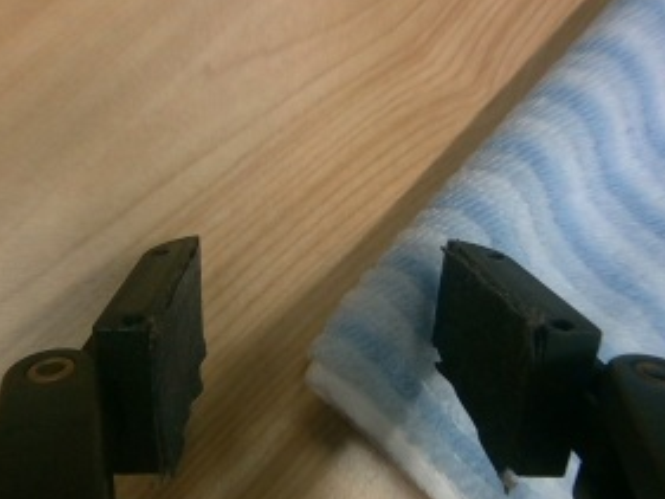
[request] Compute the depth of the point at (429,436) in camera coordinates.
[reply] approx. 9.7 centimeters
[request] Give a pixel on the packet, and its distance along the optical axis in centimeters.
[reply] no packet visible
